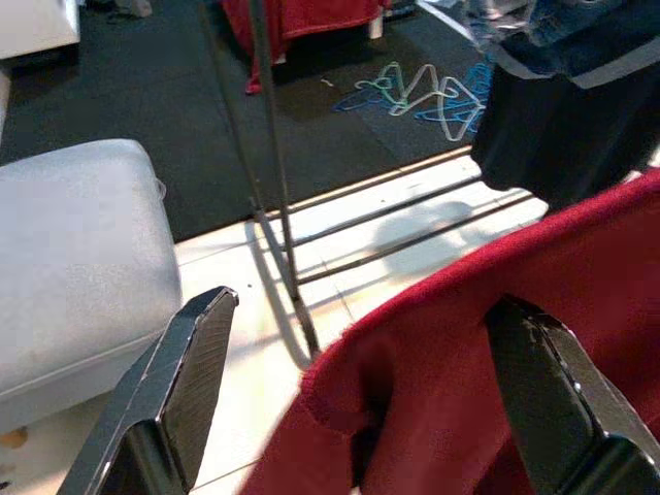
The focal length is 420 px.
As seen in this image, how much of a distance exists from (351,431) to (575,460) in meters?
0.06

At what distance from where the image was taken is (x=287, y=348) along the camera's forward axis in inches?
39.97

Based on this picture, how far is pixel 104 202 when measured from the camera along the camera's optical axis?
33.36 inches

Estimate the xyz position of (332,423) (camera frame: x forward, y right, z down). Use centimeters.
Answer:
(10.7, 0.0, 4.6)

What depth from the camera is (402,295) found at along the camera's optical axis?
0.09m

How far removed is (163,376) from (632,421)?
78 mm

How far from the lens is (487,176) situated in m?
1.04

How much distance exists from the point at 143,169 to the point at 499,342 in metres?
0.99

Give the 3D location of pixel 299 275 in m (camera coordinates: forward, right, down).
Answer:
(1.147, -0.090, 0.083)

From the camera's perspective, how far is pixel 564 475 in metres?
0.07

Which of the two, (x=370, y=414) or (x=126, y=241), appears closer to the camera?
(x=370, y=414)

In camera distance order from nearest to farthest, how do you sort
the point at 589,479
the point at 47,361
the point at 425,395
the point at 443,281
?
the point at 589,479 → the point at 443,281 → the point at 425,395 → the point at 47,361

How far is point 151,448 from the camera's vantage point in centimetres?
6.6

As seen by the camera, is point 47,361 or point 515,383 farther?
point 47,361

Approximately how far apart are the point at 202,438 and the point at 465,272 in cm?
6.4

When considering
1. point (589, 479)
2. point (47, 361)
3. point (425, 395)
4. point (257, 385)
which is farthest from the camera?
point (257, 385)

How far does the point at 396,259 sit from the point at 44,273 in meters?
0.82

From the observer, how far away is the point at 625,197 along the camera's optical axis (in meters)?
0.09

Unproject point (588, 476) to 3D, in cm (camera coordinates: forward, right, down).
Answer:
(6.9, 4.2, 3.8)

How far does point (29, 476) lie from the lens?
0.87 meters

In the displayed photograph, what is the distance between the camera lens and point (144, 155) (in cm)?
99.7

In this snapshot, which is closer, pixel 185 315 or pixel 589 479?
pixel 589 479
